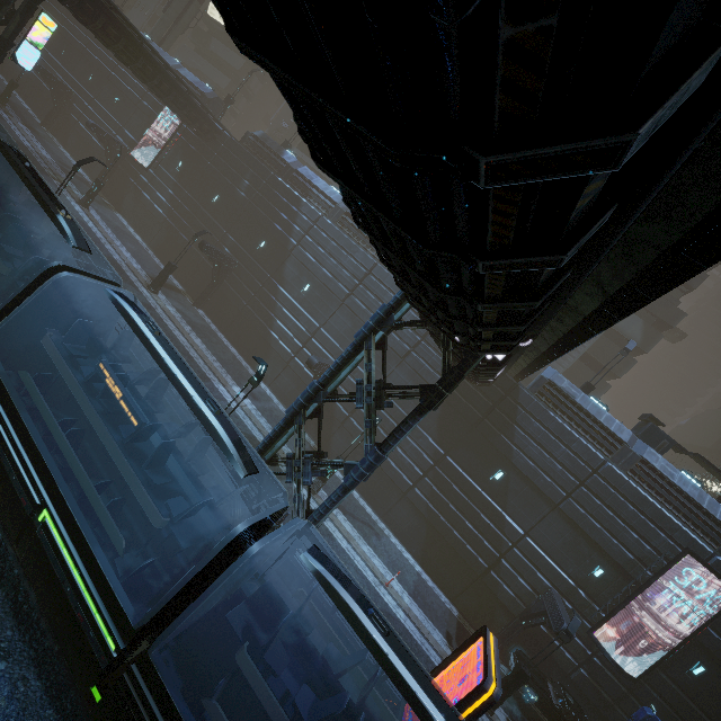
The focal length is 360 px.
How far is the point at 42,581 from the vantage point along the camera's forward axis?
7594 mm

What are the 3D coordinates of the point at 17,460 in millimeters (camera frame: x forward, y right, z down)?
(8117, -7724, 2245)

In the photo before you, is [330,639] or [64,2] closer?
[330,639]

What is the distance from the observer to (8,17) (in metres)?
20.1

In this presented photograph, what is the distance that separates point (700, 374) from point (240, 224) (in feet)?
327

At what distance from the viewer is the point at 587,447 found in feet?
64.7

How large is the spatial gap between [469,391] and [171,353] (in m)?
17.4

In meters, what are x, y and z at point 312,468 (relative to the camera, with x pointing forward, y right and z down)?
(11.26, -1.50, 3.36)

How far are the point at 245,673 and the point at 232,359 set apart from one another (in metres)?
21.6

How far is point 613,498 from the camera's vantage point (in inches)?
751

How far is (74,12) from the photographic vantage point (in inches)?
822

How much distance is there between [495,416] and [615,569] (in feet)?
31.7

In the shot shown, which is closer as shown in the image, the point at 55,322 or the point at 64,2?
the point at 55,322

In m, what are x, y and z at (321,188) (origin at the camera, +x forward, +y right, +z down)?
(27.64, -2.98, -13.17)

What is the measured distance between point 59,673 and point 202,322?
72.6ft

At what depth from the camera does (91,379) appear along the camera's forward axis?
848 centimetres

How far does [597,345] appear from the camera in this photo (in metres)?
32.5

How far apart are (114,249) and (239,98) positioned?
3608cm

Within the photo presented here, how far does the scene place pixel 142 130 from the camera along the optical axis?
34.1 m

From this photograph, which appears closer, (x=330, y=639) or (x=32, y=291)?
(x=330, y=639)

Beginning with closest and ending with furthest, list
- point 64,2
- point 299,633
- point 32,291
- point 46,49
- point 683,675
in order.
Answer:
point 299,633, point 32,291, point 683,675, point 64,2, point 46,49

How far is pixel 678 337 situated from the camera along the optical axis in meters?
44.2

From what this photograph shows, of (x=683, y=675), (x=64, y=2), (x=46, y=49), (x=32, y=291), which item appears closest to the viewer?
(x=32, y=291)
